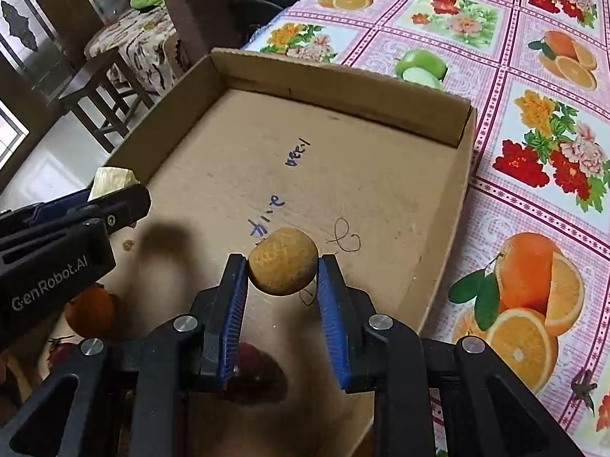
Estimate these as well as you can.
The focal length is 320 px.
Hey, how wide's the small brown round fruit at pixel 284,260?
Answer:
about 2.8 centimeters
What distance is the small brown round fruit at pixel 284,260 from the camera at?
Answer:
about 11.3 centimeters
